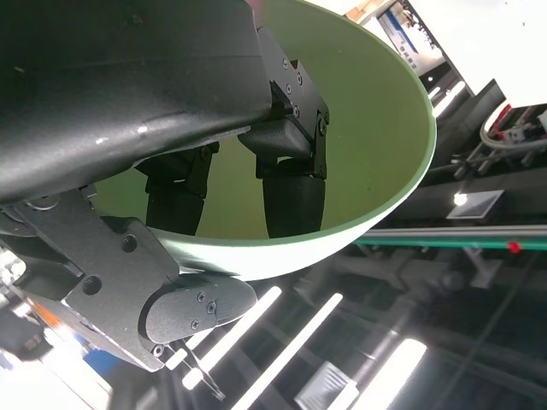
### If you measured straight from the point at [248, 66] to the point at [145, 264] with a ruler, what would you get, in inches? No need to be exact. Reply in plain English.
From the point at [248, 66] to the point at [145, 264] it is 2 inches.

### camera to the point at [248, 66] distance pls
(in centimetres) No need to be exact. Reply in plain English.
Measured from the camera, the point at [248, 66] is 9 centimetres away.

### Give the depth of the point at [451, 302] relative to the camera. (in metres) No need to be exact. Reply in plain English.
The point at [451, 302] is at a depth of 3.24 metres.

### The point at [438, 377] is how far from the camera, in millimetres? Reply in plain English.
The point at [438, 377] lies at roughly 2797 millimetres from the camera.

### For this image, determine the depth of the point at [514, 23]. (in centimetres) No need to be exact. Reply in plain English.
The depth of the point at [514, 23] is 104 centimetres.

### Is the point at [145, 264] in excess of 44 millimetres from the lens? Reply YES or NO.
YES

